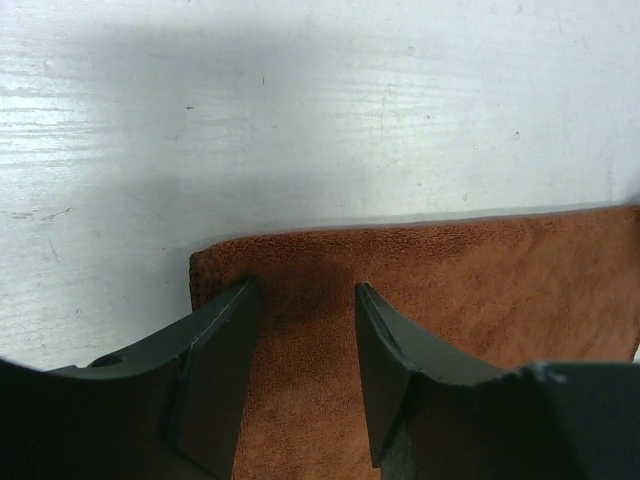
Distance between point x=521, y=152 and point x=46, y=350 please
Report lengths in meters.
It comes to 0.218m.

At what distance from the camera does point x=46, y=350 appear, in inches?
Point x=46, y=350 sits about 5.2in away.

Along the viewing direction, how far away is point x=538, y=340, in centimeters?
Looks like 23.3cm.

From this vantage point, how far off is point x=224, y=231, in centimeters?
Depth: 14.5cm.

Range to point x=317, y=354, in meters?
Depth: 0.173m.

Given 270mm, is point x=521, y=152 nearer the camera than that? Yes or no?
yes

